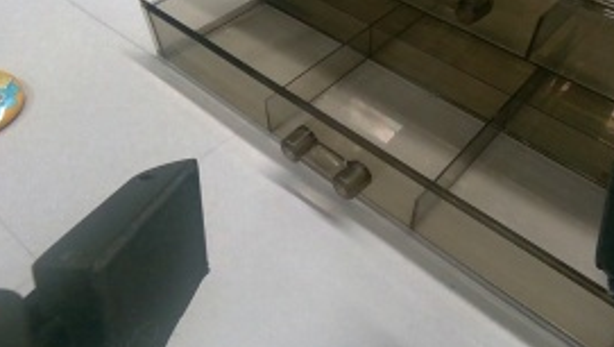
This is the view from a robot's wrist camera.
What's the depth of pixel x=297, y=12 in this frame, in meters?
0.250
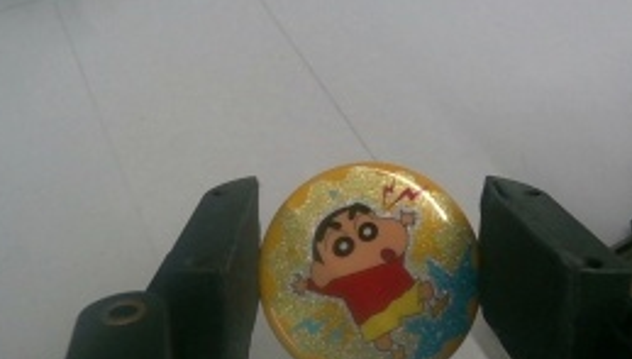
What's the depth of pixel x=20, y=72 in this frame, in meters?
0.239
